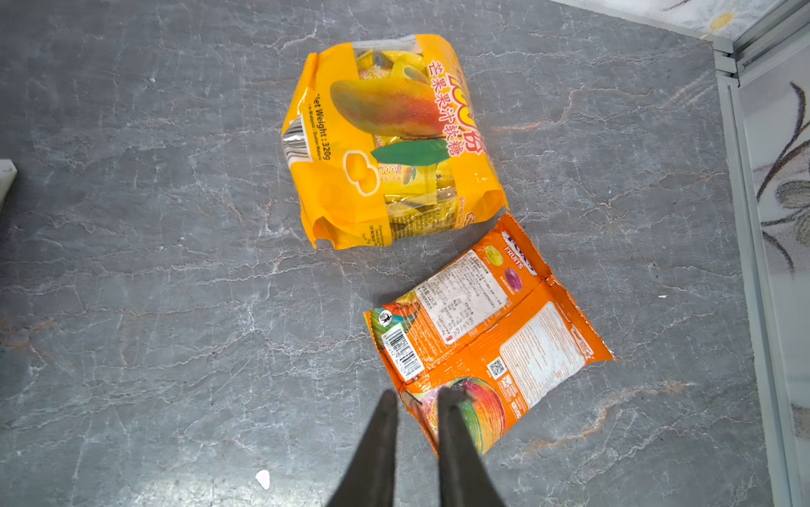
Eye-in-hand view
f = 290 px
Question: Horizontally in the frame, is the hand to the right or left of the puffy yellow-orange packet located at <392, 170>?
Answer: Right

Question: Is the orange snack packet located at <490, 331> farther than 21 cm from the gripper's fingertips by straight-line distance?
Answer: No

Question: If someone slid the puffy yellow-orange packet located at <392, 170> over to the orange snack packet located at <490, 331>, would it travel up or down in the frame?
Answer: Down

